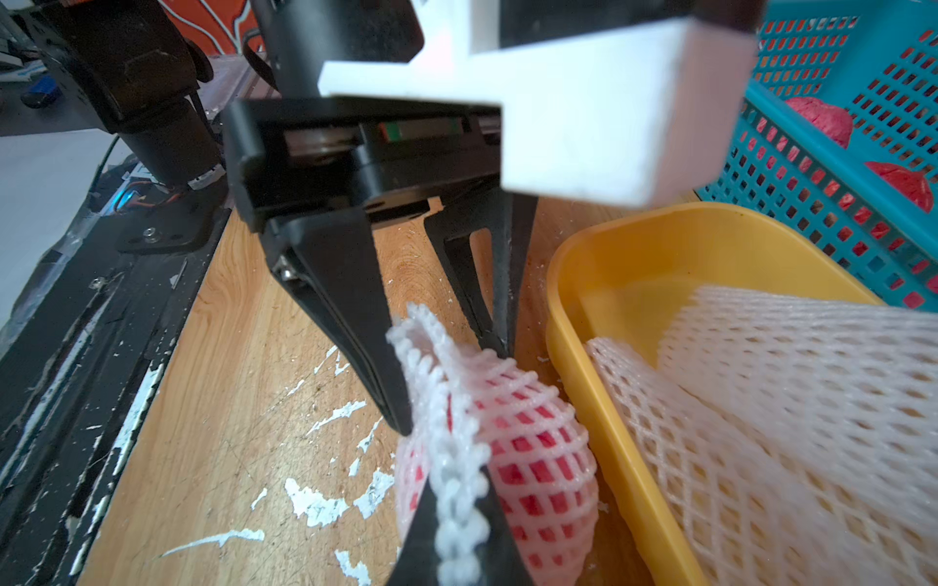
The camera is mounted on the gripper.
Operator: Moving the blue basket seen at (799,176) the greatest distance sideways to touch a side border, which border, right or left, would it touch?
Robot: left
Operator: In a 1x2 grid whose cells are indexed by increasing x, which cell contains the yellow tray seen at (627,271), column 0 or column 1?
Robot: column 1
Operator: Looking at this photo's reflection in a mirror, which side of the picture is the yellow tray seen at (627,271) on, right or left?
Robot: left
